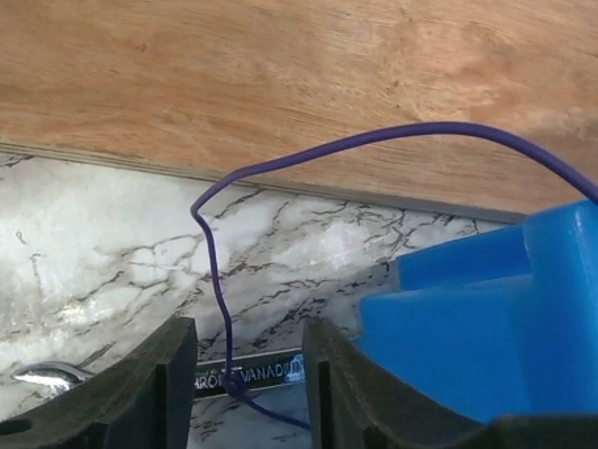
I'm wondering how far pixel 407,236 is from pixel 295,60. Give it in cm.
Roughly 7.5 cm.
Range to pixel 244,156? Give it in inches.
Depth: 6.7 in.
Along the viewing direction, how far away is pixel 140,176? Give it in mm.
Somewhere near 173 mm.
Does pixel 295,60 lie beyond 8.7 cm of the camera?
Yes
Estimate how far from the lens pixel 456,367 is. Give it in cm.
Estimated at 11.9 cm.
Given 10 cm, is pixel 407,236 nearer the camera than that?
No
